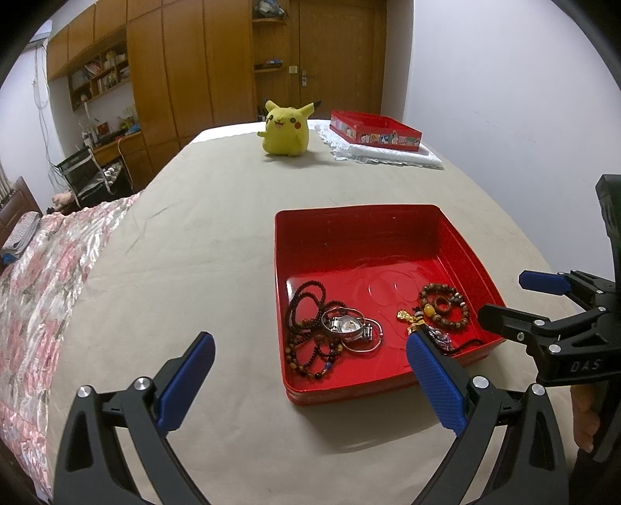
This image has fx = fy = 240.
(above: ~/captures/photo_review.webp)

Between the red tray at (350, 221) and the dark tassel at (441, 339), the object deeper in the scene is the red tray.
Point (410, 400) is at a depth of 203 millimetres.
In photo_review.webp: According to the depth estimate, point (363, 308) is 284 millimetres from the camera.
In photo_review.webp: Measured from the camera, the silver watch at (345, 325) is 250 millimetres away.
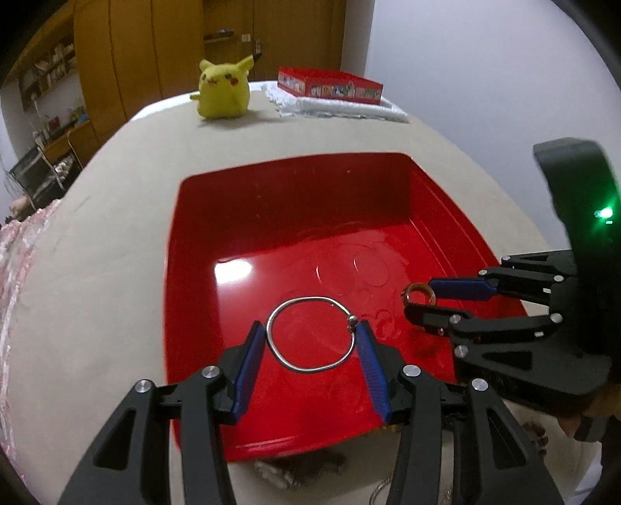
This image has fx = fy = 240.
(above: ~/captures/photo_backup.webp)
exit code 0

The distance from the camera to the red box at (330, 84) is 468 millimetres.
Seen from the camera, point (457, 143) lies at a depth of 967 millimetres.
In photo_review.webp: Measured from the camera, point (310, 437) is 182 millimetres away.
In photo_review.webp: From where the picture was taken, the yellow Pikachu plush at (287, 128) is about 529 millimetres away.
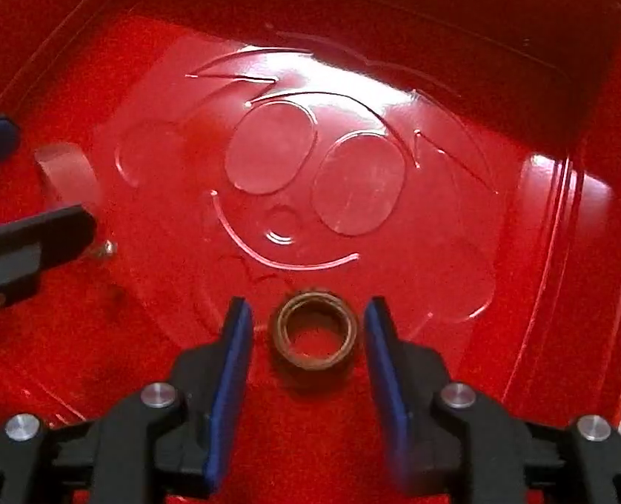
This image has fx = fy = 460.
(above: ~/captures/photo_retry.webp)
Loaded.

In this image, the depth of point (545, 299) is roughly 147 millimetres.
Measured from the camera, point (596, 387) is 90 millimetres away.
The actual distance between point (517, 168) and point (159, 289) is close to 146 millimetres.
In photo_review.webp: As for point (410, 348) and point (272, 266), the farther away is point (272, 266).
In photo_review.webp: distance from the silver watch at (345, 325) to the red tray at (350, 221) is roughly 151 millimetres
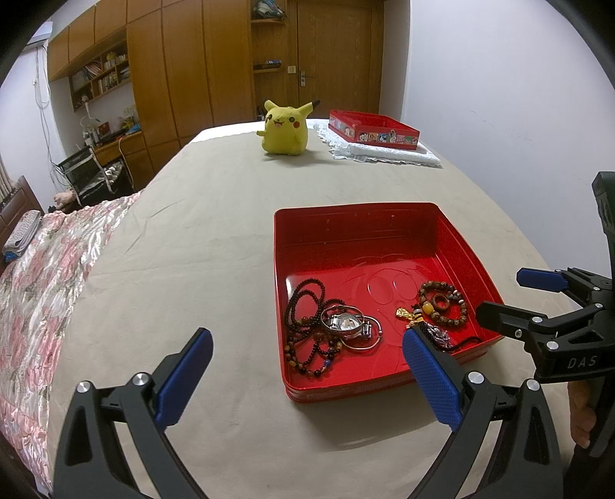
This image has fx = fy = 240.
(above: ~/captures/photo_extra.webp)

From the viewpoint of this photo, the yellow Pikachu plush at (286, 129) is 532 millimetres away.
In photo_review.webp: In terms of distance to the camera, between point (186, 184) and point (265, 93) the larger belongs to point (265, 93).
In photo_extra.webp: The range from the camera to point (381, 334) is 248 millimetres.
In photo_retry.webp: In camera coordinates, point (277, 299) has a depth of 155 millimetres.
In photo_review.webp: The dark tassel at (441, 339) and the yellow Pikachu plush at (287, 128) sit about 558 millimetres from each other.
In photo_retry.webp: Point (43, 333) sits 150 millimetres from the camera.
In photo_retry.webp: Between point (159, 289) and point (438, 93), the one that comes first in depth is point (159, 289).
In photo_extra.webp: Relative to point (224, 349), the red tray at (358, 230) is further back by 106 millimetres.
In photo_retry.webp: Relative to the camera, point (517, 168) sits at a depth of 169 millimetres.
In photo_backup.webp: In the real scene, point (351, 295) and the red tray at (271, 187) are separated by 133 millimetres, point to point.
